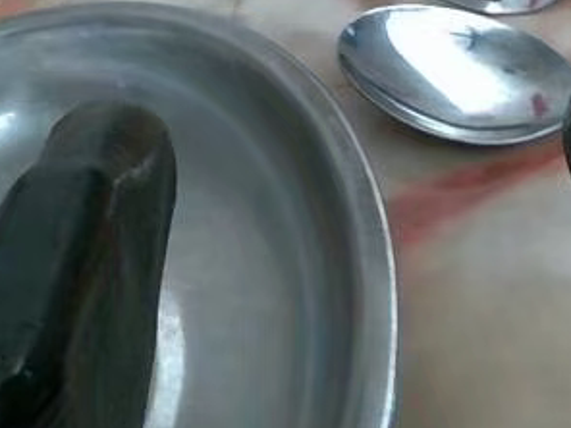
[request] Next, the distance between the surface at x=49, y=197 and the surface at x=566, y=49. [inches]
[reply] About 5.7 in
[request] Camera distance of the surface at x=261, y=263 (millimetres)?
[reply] About 161 mm
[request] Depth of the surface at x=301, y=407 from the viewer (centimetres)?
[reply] About 13.8 cm
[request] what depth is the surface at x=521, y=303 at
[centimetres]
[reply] About 14.3 cm
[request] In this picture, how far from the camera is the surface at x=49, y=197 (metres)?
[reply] About 0.070 m
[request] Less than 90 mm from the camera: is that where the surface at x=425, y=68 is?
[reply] No
